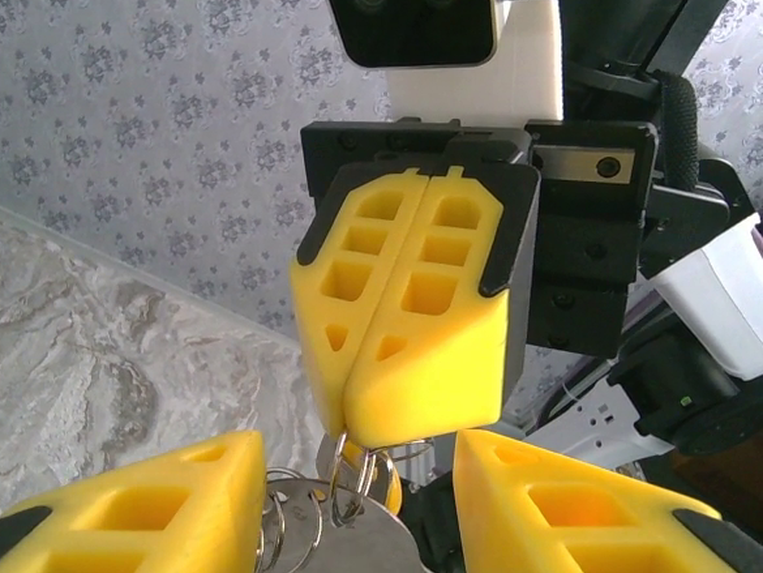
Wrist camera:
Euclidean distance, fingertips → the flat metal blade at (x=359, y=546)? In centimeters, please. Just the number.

3.2

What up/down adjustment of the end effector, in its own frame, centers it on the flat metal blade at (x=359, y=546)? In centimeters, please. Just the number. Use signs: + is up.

-3.2

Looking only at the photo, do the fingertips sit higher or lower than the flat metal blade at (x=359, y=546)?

higher

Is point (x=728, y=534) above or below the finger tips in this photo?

below

